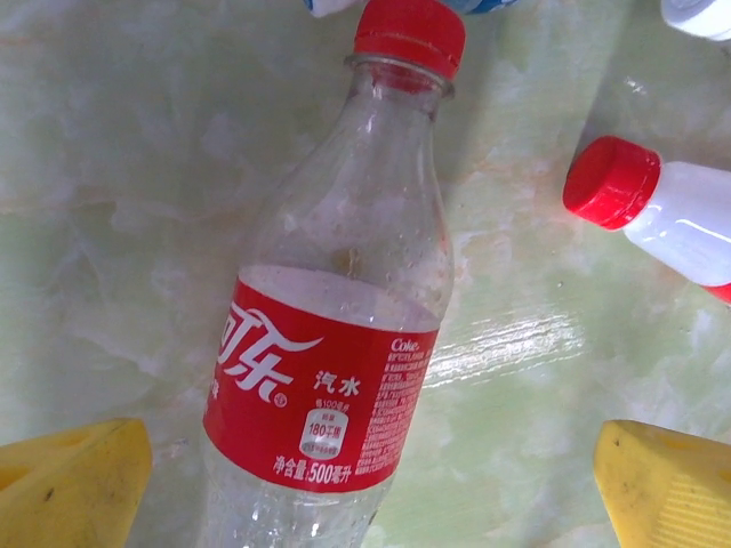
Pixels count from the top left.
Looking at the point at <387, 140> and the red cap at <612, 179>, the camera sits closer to the point at <387, 140>.
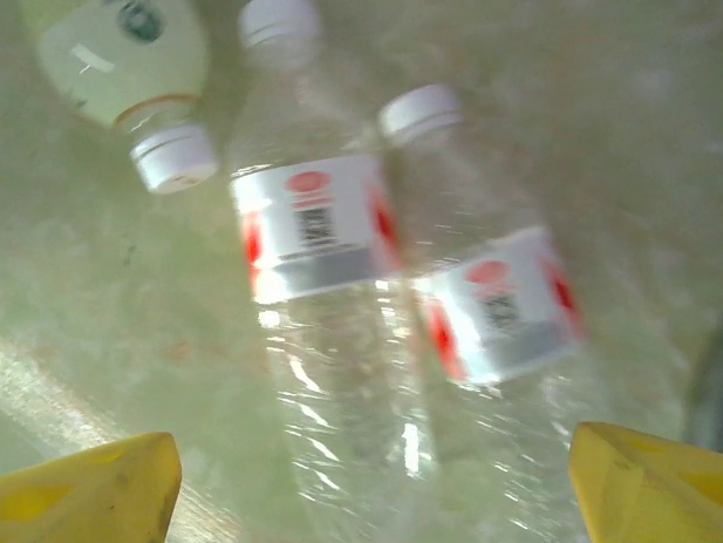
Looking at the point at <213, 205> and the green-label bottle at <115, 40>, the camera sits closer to the green-label bottle at <115, 40>.
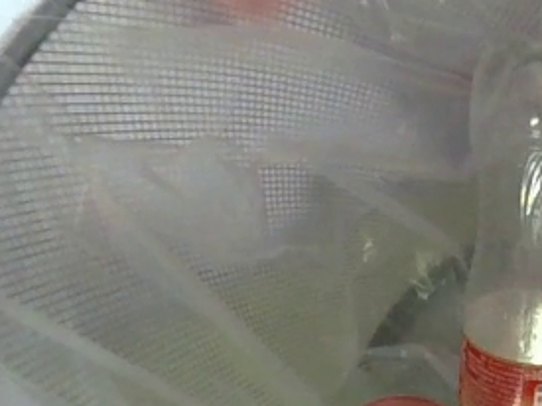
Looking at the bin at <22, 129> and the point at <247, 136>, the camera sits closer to the bin at <22, 129>.
